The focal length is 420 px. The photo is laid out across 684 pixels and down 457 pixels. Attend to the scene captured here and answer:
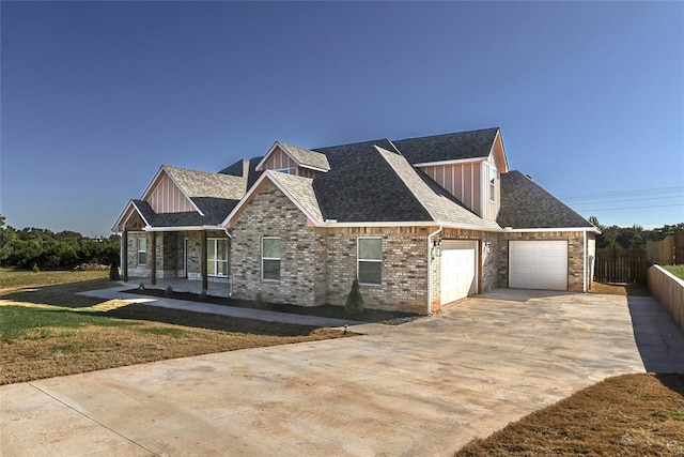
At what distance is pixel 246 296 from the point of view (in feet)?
56.6

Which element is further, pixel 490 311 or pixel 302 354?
pixel 490 311

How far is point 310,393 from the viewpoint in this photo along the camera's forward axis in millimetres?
6375

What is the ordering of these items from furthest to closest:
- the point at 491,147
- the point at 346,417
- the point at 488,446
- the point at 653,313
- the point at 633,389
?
the point at 491,147 > the point at 653,313 > the point at 633,389 > the point at 346,417 > the point at 488,446

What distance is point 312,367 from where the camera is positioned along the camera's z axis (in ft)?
26.0

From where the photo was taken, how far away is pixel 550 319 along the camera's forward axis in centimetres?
1388

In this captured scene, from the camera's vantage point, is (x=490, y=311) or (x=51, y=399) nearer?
(x=51, y=399)

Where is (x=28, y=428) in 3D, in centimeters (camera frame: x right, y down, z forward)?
(-367, 234, 489)

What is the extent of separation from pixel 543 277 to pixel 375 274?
11.2 meters

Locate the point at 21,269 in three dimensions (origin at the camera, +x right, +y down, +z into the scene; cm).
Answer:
(-2652, 336, 3469)

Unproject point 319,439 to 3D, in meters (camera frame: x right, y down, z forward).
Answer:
(-0.26, 2.39, 4.76)

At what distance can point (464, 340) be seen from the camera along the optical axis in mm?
10875

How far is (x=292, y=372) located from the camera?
7523 mm

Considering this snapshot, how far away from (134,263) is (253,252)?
14043 millimetres

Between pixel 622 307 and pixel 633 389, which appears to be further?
pixel 622 307

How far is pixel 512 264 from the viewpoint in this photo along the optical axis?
22.4 meters

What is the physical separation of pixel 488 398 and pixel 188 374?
5.01 m

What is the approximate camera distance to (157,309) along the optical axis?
15805 millimetres

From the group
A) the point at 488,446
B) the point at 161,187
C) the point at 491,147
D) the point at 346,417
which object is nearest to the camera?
the point at 488,446

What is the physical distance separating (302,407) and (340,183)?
13.3 m

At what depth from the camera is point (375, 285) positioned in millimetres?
15094

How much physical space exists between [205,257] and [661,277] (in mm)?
19814

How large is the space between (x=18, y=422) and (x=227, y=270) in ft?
60.2
